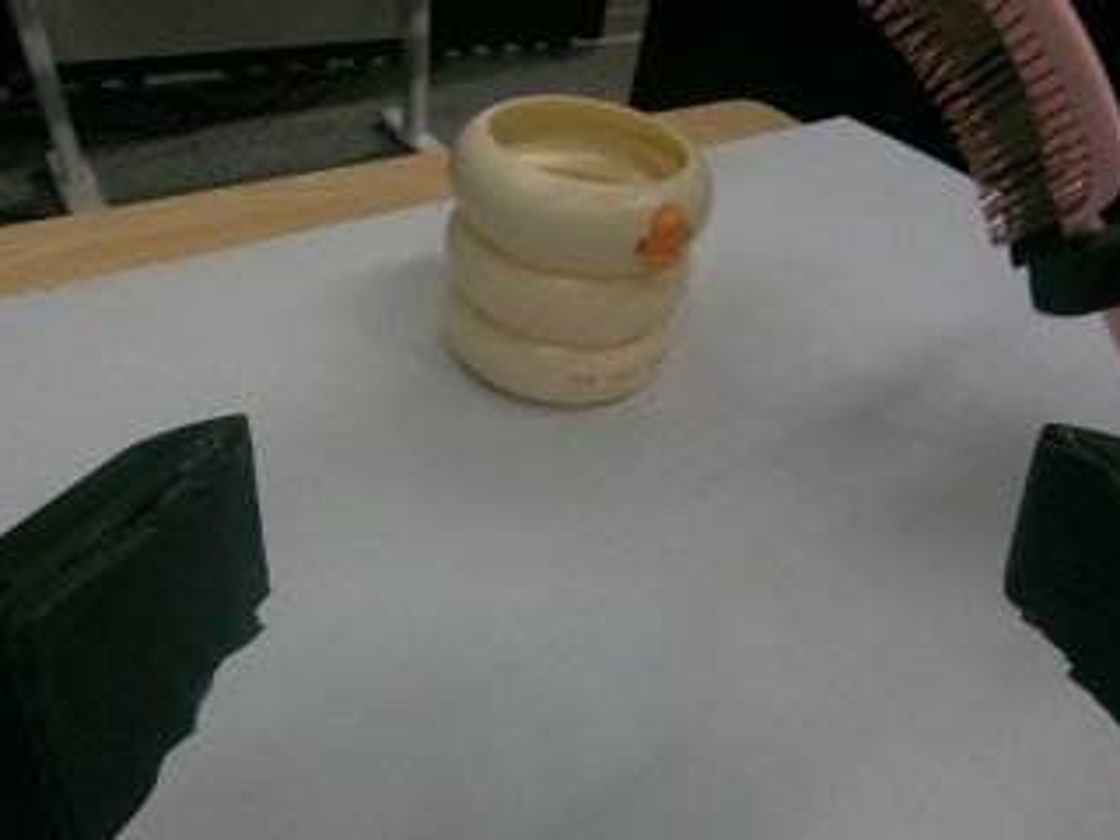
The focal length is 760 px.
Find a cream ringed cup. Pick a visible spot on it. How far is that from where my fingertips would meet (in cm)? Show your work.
Where the fingertips would meet: pixel (628, 471), depth ≈ 11.4 cm
Cream ringed cup: pixel (575, 246), depth ≈ 26.7 cm
Ahead = object depth - fingertip depth = 26.7 - 11.4 = 15.3 cm
Right of the fingertips ≈ -0.5 cm
Down from the fingertips ≈ -6.9 cm
Distance = √(ahead² + right² + down²) = √(15.3² + (-0.5)² + (-6.9)²) = 16.8 cm
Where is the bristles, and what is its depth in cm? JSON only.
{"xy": [978, 106], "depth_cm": 18.9}
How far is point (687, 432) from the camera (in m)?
0.324
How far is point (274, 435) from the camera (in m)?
0.289
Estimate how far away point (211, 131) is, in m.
1.778
